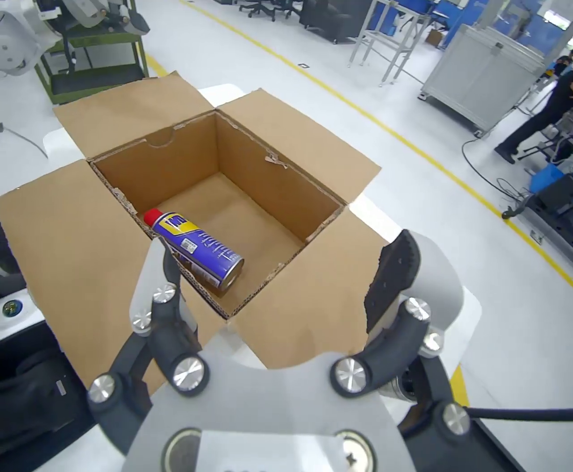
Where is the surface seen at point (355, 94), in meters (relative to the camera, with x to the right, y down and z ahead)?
(0.888, -1.562, 2.374)

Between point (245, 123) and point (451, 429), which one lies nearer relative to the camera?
point (451, 429)

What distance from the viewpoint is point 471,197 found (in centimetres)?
174.4

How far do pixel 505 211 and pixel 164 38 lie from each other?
3887 mm

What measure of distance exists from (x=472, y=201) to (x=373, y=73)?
2233mm

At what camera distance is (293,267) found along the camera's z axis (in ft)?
0.85

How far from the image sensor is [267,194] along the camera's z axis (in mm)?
444

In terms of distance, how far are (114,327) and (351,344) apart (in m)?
0.23

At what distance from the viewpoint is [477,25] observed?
2.00 metres

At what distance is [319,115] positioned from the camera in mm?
1989

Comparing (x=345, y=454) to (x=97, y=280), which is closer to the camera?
(x=345, y=454)

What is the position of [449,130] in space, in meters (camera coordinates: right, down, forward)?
(2.027, -1.172, 2.366)

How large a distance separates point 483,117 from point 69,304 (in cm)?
365.3

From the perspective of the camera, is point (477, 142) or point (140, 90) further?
point (477, 142)

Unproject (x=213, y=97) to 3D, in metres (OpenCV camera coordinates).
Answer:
(-0.202, -0.418, 0.661)

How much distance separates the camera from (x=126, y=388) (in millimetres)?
65

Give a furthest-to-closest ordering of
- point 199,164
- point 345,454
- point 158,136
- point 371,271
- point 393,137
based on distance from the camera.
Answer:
point 393,137 → point 199,164 → point 158,136 → point 371,271 → point 345,454

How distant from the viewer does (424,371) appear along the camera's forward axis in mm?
65

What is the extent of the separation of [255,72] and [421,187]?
1.98 metres

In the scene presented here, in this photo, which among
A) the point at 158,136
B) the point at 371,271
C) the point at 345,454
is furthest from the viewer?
the point at 158,136

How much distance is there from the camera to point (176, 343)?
0.227 feet

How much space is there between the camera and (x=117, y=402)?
0.197 ft

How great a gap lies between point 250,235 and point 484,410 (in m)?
0.73
